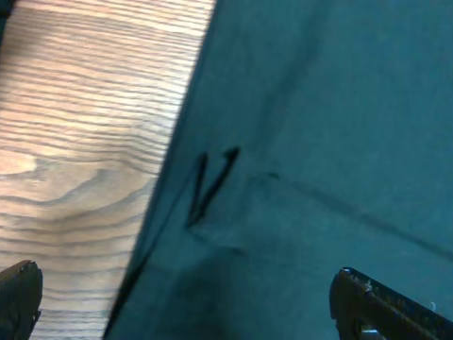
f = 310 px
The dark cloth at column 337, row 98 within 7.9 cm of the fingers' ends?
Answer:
No
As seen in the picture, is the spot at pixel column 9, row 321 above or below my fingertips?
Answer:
Below
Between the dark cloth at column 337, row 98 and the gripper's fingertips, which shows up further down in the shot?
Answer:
The gripper's fingertips
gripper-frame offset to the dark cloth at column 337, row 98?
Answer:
Right 9.4 cm, then up 2.9 cm, then forward 12.1 cm
